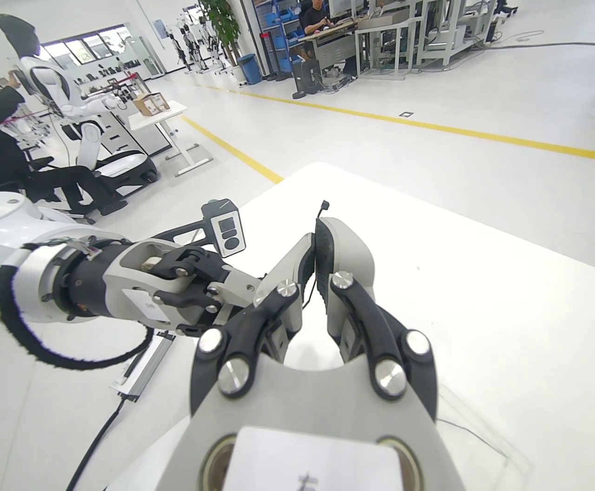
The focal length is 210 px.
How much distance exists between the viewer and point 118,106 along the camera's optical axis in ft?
6.812

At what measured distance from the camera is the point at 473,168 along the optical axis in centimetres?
157.6

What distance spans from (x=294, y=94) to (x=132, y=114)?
2516 millimetres

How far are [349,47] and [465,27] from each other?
5.610ft

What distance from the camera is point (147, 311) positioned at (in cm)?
16.6

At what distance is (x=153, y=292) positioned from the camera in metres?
0.146

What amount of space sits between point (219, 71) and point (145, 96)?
4597 mm

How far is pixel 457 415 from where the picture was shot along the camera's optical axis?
0.268m

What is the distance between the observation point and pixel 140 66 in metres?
5.378

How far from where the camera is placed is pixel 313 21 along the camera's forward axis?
11.725ft

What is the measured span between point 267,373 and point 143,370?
4.564ft

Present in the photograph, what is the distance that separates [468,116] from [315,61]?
8.874 ft

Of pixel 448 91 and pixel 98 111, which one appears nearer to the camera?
pixel 98 111

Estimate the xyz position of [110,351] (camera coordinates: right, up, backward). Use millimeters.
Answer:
(-1187, -707, -1200)

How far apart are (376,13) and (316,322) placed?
4567mm

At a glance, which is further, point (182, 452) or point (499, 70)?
point (499, 70)

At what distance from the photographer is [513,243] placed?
405 millimetres

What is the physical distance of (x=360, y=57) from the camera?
3737 millimetres

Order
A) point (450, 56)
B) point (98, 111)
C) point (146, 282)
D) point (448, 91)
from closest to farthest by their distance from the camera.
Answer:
point (146, 282)
point (98, 111)
point (448, 91)
point (450, 56)

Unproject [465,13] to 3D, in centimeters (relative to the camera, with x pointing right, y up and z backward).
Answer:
(228.7, 330.5, -315.5)

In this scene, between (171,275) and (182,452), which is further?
(171,275)

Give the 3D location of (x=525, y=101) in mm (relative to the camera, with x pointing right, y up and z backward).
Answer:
(2044, 1242, -2009)

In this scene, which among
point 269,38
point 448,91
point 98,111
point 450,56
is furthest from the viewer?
point 269,38
